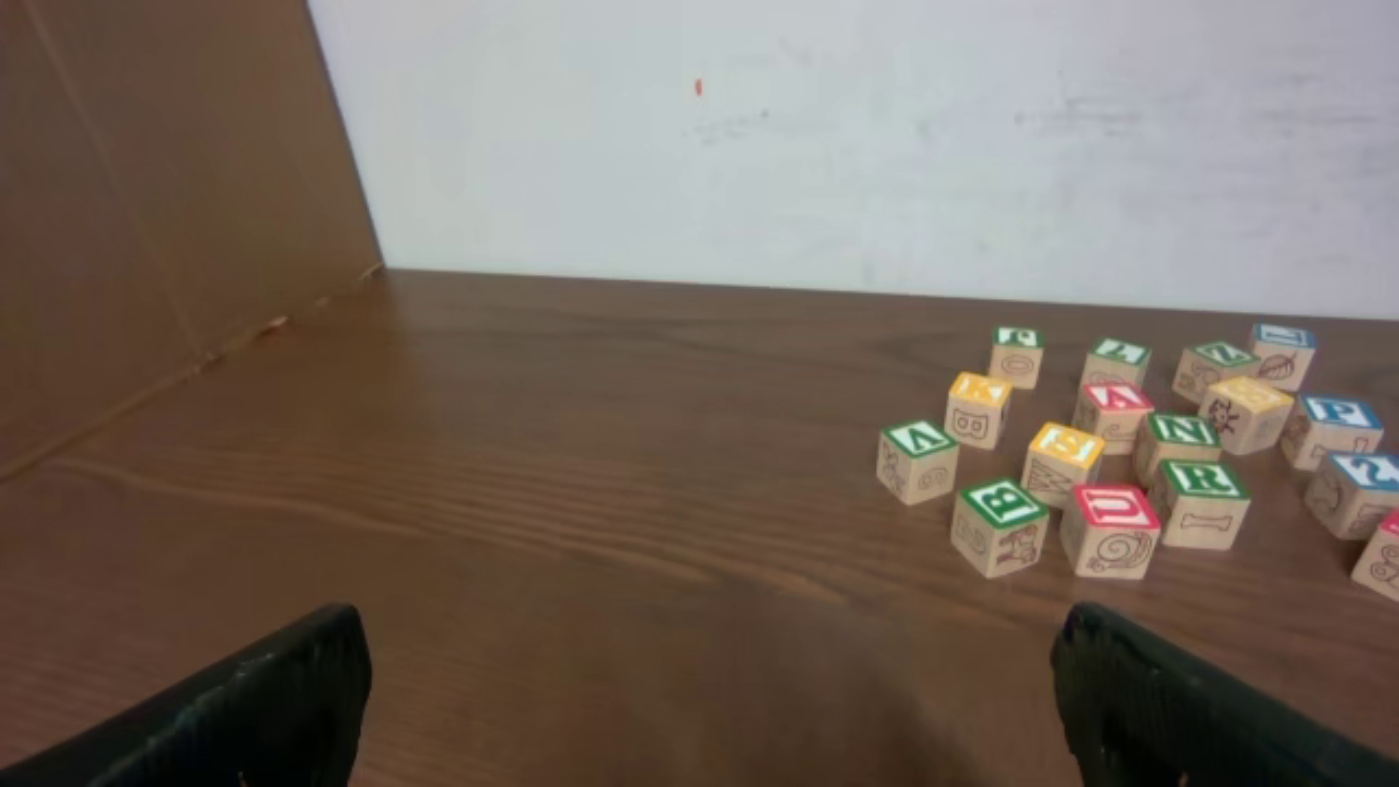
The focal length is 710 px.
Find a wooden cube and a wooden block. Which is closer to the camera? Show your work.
Wooden cube: at (1109, 527), depth ≈ 30.7 cm
Wooden block: at (914, 468), depth ≈ 35.9 cm
Comparison: 30.7 < 35.9
Closer to the camera: wooden cube
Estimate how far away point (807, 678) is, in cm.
28.4
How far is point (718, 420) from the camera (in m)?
0.450
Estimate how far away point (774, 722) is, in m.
0.268
